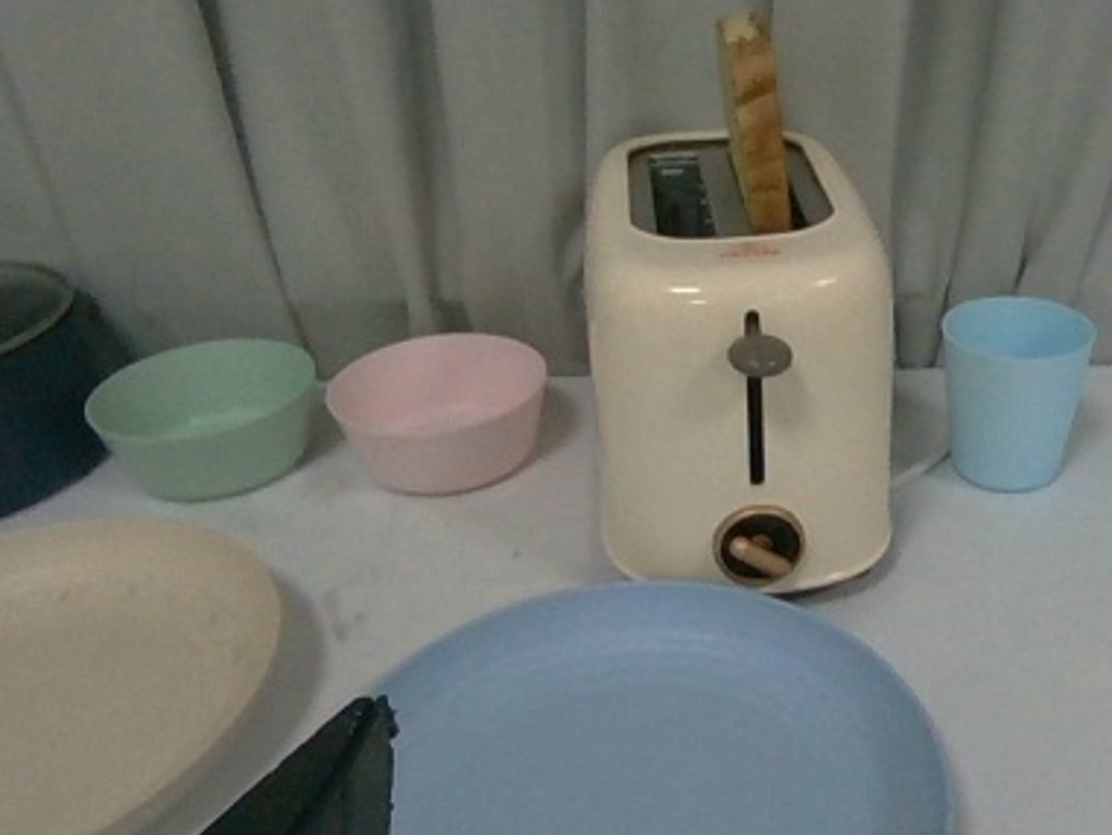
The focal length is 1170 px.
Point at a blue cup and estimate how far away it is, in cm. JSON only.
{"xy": [1011, 427], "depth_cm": 58.4}
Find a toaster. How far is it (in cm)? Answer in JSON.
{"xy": [739, 348], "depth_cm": 44.5}
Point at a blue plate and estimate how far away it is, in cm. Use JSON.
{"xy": [675, 830], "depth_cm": 41.2}
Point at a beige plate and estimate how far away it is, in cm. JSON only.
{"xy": [27, 690], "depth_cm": 48.4}
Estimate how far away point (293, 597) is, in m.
0.544
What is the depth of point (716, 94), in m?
0.623
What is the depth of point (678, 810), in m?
0.421
